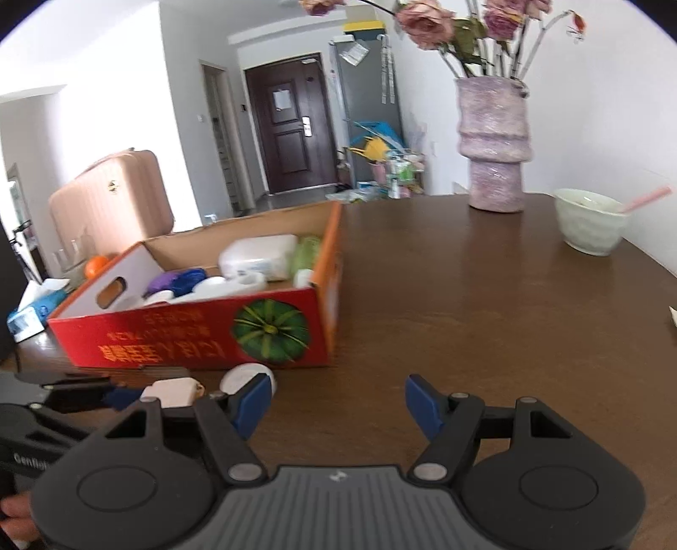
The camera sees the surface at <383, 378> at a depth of twenty-two centimetres.
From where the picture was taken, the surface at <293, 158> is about four hundred thirty-three centimetres away.
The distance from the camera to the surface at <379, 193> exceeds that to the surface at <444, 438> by two hundred forty-two centimetres.
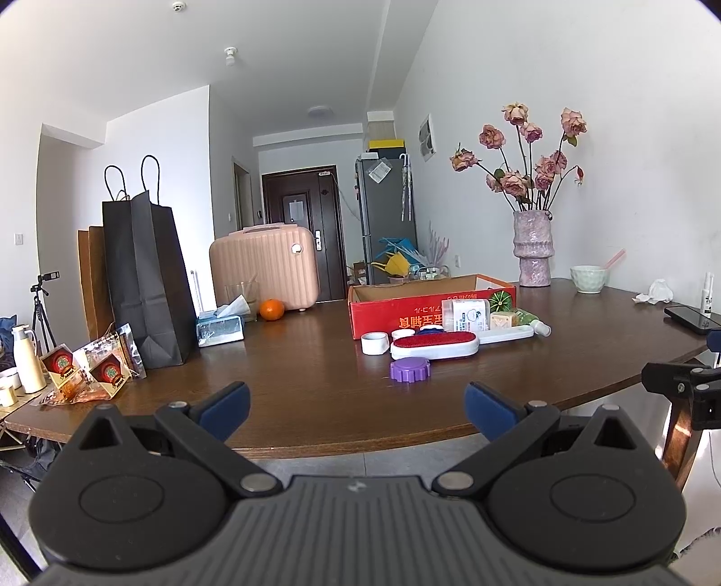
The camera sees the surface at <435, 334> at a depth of fifty centimetres.
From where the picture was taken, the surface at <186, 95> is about two hundred sixty centimetres away.
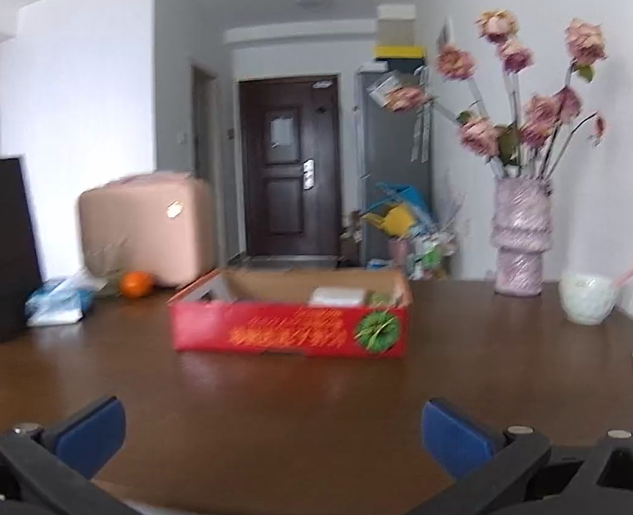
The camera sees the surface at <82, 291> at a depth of seventy-seven centimetres.
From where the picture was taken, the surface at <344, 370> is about fifty-five centimetres away.
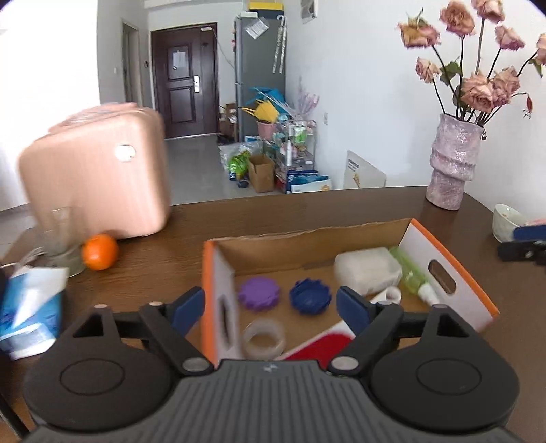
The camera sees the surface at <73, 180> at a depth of thirty-three centimetres.
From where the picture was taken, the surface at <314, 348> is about twenty-four centimetres away.
